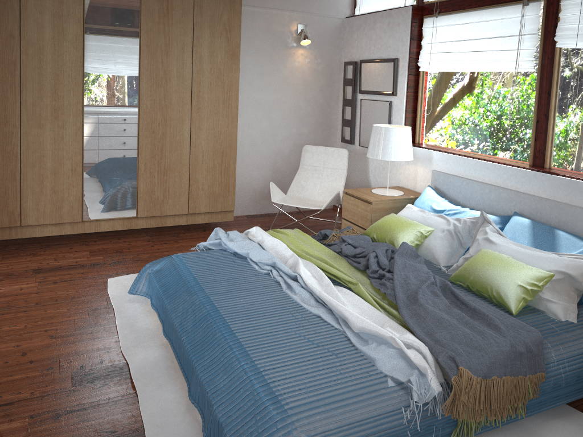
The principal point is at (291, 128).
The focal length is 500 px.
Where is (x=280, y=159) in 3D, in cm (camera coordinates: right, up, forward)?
(-12, -34, 545)

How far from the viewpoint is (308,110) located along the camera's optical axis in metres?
5.54

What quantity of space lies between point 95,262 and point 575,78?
12.1 feet

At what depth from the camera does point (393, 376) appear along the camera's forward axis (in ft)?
6.25

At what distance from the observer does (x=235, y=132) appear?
4569 millimetres

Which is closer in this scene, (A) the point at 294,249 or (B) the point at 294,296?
(B) the point at 294,296

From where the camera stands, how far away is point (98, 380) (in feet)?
7.63

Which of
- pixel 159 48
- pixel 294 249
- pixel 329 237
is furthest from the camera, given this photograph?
pixel 159 48

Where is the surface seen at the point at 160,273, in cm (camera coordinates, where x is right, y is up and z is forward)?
(-80, -89, 304)

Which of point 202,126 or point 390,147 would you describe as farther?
point 202,126

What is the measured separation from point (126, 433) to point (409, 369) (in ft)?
3.79

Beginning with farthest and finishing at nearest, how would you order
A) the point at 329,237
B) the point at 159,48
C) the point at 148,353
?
the point at 159,48, the point at 329,237, the point at 148,353

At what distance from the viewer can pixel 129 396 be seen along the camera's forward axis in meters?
2.22

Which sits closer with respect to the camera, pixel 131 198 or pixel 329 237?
pixel 329 237

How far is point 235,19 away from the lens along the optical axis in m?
4.46

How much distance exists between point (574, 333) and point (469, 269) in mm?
581

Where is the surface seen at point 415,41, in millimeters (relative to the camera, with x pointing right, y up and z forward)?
(1155, 805, 4614)

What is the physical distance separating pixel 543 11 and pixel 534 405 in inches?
99.3

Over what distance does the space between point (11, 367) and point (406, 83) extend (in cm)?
366

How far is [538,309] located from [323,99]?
3.41m

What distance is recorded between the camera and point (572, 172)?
329 centimetres

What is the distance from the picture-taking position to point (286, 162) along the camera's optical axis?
18.0 ft

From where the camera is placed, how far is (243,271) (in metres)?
2.95
